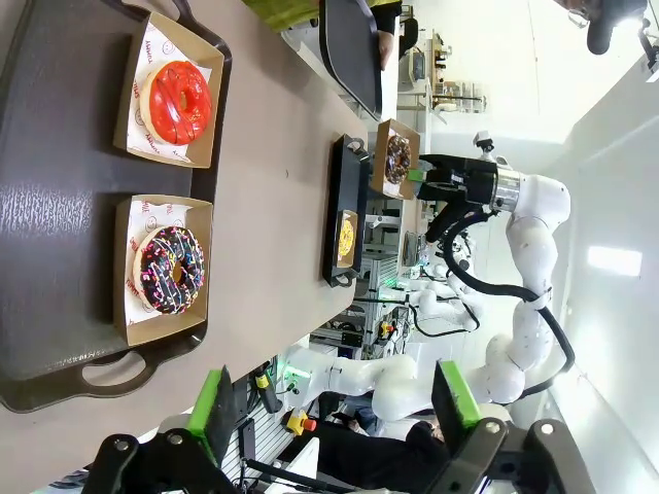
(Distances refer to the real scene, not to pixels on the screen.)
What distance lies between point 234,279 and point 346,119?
1.978 ft

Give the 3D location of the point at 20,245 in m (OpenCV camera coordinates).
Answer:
(-0.248, -0.005, 0.226)

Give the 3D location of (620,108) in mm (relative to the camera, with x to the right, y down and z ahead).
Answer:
(2575, -1270, 2392)

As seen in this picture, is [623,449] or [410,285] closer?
[623,449]

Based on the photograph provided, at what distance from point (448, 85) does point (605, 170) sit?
7.472 ft

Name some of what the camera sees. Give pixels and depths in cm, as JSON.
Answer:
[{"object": "red donut", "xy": [178, 100], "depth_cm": 33.6}, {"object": "purple sprinkled donut", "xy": [171, 271], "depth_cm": 36.2}]

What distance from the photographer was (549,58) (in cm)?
368.2

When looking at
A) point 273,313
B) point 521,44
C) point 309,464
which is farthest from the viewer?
point 521,44

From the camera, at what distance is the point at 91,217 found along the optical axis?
0.30m

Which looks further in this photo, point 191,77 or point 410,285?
point 410,285

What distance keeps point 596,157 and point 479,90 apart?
1753 mm

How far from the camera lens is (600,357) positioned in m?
2.50

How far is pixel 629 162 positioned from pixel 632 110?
440 mm

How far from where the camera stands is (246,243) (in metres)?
0.57

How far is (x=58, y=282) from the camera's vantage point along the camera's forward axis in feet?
0.88

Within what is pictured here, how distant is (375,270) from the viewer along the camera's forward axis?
270.6cm

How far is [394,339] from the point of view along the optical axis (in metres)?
3.11

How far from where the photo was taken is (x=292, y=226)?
72.8cm
